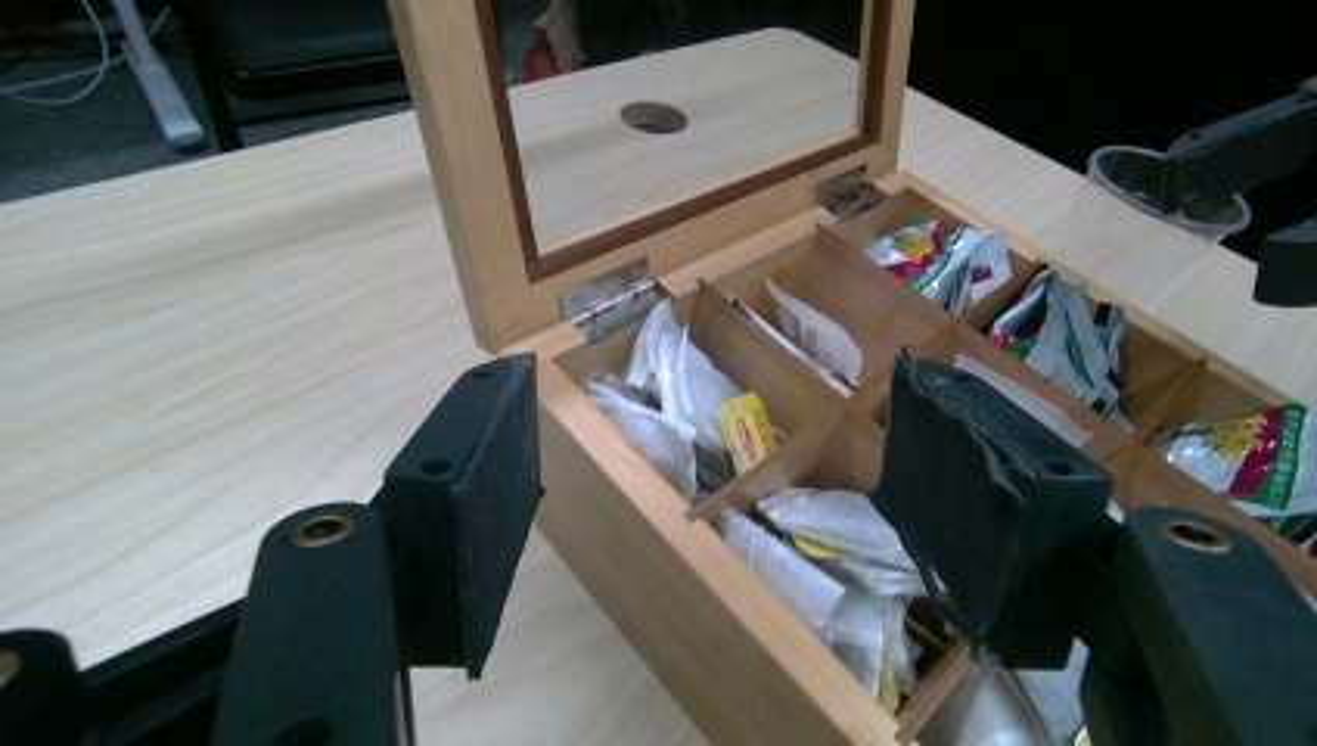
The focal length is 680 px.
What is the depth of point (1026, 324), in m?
0.261
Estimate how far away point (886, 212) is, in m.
0.316
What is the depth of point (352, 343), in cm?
30.1
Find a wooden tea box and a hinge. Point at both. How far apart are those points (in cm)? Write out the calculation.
Wooden tea box: at (678, 175), depth: about 24.9 cm
Hinge: at (610, 303), depth: about 23.3 cm
Offset in the image plane: about 5.4 cm
Depth offset = 24.9 - 23.3 = 1.6 cm
Total distance = sqrt(offset in the image plane^2 + depth offset^2) = sqrt(5.4^2 + 1.6^2) = 5.6 cm
